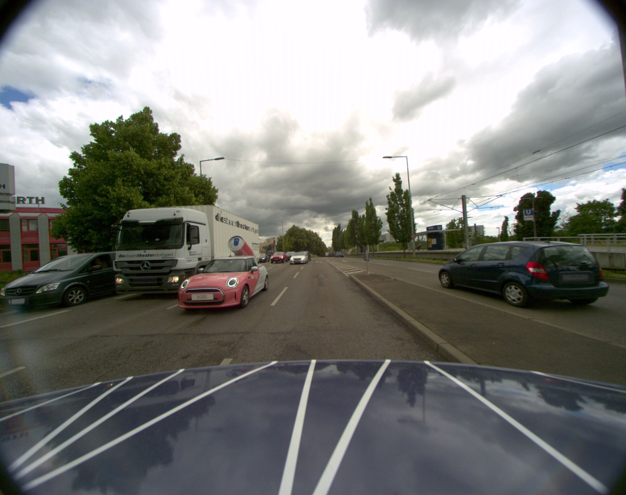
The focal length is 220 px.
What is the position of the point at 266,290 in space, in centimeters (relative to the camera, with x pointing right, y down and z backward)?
(-185, 158, -861)

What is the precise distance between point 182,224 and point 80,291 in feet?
13.8

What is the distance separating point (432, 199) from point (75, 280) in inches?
1144

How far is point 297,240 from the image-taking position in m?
74.8

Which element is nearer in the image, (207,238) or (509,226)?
(207,238)

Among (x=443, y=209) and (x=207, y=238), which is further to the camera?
(x=443, y=209)

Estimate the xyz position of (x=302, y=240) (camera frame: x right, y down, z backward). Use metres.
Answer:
(-3.88, -3.31, -74.14)

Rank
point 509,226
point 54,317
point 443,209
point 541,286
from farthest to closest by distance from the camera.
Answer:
point 509,226
point 443,209
point 54,317
point 541,286

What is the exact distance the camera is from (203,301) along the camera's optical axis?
5.33 meters

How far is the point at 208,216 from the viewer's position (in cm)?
972

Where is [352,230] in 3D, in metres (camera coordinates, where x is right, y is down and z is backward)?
(8.12, -4.09, -47.34)

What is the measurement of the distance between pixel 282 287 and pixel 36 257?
35364 mm

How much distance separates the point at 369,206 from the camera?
37.3 metres

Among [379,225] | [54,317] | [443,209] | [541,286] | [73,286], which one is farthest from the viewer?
[379,225]

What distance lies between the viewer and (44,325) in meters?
5.60

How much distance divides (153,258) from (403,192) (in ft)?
85.3

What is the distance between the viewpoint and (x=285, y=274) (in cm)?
1492

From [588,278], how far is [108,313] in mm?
11411

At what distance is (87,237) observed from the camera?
41.8ft

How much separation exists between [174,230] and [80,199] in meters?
10.9

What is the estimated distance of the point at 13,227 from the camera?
948 inches

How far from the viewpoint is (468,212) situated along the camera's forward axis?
2576 centimetres

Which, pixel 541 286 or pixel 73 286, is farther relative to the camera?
pixel 73 286
